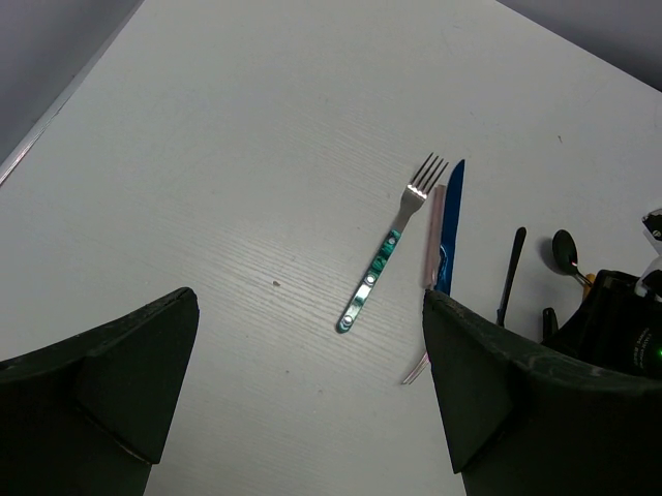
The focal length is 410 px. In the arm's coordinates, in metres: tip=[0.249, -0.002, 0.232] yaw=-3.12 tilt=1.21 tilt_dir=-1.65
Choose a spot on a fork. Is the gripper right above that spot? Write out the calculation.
Fork: at (415, 195)
Where the gripper would land: (251, 347)
Gap right in the picture ≈ 0.164 m
Gap up in the picture ≈ 0.162 m
Picture right, in the arm's axes = (cos(yaw), sin(yaw)) = (cos(-3.12), sin(-3.12)) = (-1.000, -0.022)
Picture up, in the arm's axes = (-sin(yaw), cos(yaw)) = (0.022, -1.000)
Move = gap right × picture right + gap up × picture up = 0.164 × (-1.000, -0.022) + 0.162 × (0.022, -1.000) = (-0.160, -0.166) m
Goal = tip + move = (0.249, -0.002) + (-0.160, -0.166) = (0.089, -0.168) m
Length of the move = √((-0.160)² + (-0.166)²) = 0.231 m
Lined up (within 0.02 m)? 0.231 ≥ 0.02, so no
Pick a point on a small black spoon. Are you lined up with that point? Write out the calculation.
Small black spoon: at (564, 248)
Where the gripper would land: (251, 347)
Gap right in the picture ≈ 0.327 m
Gap up in the picture ≈ 0.110 m
Picture right, in the arm's axes = (cos(yaw), sin(yaw)) = (cos(-3.12), sin(-3.12)) = (-1.000, -0.022)
Picture up, in the arm's axes = (-sin(yaw), cos(yaw)) = (0.022, -1.000)
Move = gap right × picture right + gap up × picture up = 0.327 × (-1.000, -0.022) + 0.110 × (0.022, -1.000) = (-0.325, -0.117) m
Goal = tip + move = (0.249, -0.002) + (-0.325, -0.117) = (-0.076, -0.119) m
Length of the move = √((-0.325)² + (-0.117)²) = 0.345 m
Lined up (within 0.02 m)? 0.345 ≥ 0.02, so no
